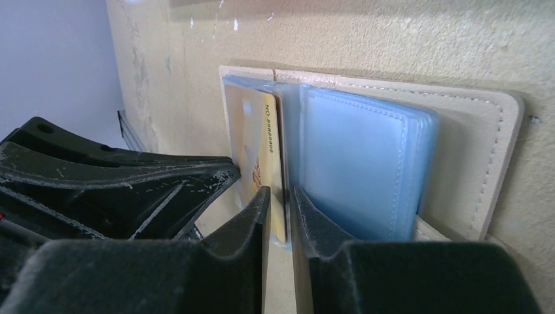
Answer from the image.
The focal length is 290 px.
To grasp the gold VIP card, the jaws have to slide left.
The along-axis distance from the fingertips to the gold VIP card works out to 0.046 m.
